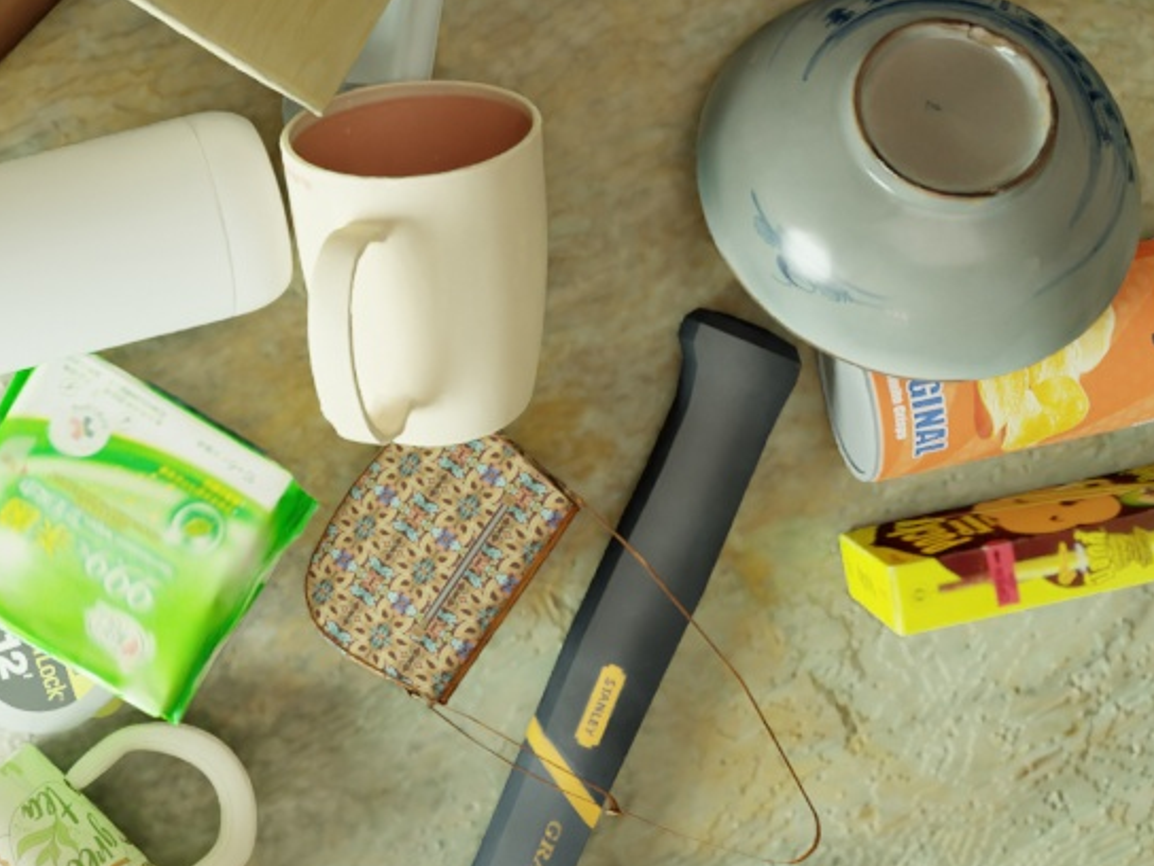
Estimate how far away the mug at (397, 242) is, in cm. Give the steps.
Opposite edges: (413, 82), (413, 447)
Real size ≈ 11.8 cm
Apparent size = 447 - 82 = 365 px
Focal length ≈ 1950 px
Distance = focal length × real size / apparent size = 1950 × 11.8 / 365 = 63.0 cm
